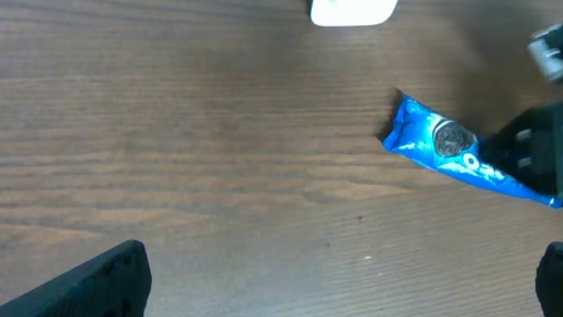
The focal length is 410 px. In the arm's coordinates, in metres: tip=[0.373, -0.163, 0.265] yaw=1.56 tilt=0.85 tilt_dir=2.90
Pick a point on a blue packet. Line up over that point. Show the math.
Blue packet: at (429, 137)
Where the gripper would land: (256, 273)
Offset right in the picture ~ 0.149 m
Offset up in the picture ~ 0.123 m
Picture right, in the arm's axes = (cos(yaw), sin(yaw)) = (cos(1.56), sin(1.56)) = (0.011, 1.000)
Picture up, in the arm's axes = (-sin(yaw), cos(yaw)) = (-1.000, 0.011)
Move = offset right * picture right + offset up * picture up = 0.149 * (0.011, 1.000) + 0.123 * (-1.000, 0.011) = (-0.121, 0.150) m
New position = tip + move = (0.373, -0.163) + (-0.121, 0.150) = (0.252, -0.013) m
Length of the move = sqrt((-0.121)**2 + 0.150**2) = 0.193 m
Already lined up (within 0.02 m)? 0.193 >= 0.02, so no
